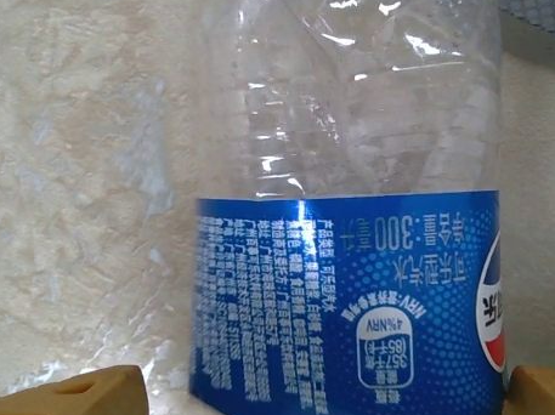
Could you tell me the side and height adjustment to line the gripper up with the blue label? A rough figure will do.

Go 4mm to the right and 22mm up.

